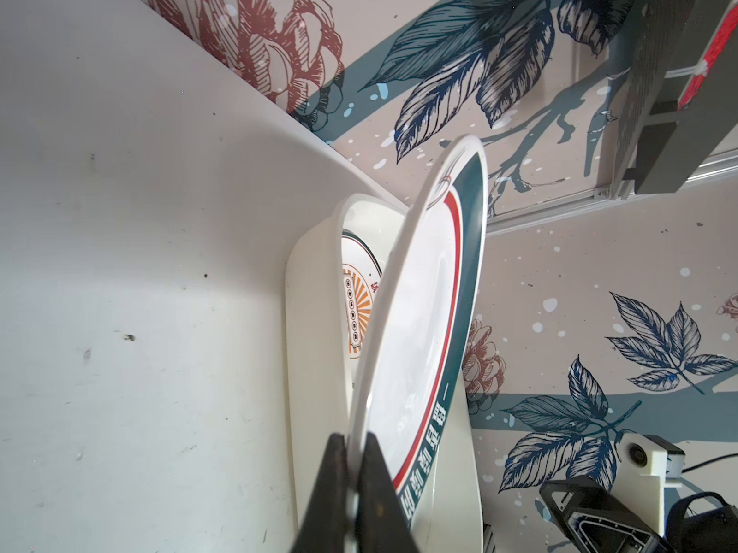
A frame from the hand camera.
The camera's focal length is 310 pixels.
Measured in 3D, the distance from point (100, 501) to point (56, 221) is 154 mm.
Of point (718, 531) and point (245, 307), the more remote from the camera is point (718, 531).
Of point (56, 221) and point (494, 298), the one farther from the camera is point (494, 298).
